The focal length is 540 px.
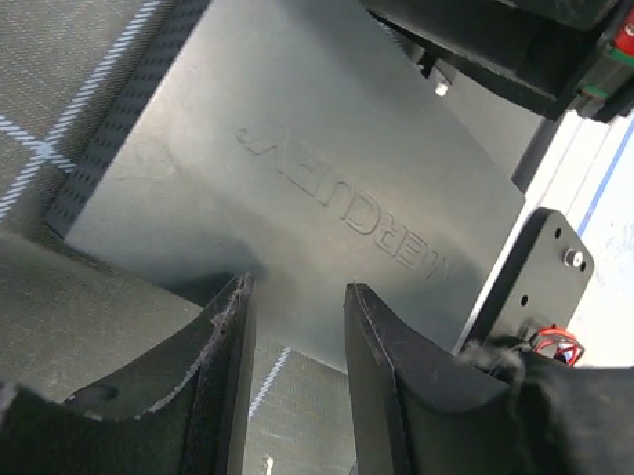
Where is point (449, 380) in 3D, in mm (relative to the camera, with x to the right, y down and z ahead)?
(19, 21, 80)

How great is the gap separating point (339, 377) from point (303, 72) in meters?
0.128

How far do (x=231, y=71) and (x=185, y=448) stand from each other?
99 mm

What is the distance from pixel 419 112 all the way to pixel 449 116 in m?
0.016

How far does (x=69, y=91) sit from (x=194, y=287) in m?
0.060

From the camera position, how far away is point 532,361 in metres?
0.256

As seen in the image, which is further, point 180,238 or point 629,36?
point 180,238

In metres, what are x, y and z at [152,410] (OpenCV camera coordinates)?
(-0.018, 0.019, 0.061)

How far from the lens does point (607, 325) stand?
0.358 meters

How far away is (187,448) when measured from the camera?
6.6 cm

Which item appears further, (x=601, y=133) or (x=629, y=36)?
(x=601, y=133)

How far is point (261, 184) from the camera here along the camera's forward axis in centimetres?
15.0

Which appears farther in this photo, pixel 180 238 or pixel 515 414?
pixel 180 238

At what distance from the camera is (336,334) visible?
0.597ft

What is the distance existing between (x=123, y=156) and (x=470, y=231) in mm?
138

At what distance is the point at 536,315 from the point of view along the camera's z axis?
289mm

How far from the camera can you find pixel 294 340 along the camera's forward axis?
0.171m

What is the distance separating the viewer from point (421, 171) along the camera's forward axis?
189 millimetres

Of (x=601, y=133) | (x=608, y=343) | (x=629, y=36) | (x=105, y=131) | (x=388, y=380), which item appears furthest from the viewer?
(x=608, y=343)

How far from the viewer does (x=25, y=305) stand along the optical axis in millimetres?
144

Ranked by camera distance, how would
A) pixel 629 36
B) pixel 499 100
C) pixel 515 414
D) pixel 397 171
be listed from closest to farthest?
1. pixel 515 414
2. pixel 629 36
3. pixel 397 171
4. pixel 499 100

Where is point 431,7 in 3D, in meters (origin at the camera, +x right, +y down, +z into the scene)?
(0.034, -0.069, 0.160)

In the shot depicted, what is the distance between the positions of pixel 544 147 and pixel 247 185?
19.2 centimetres
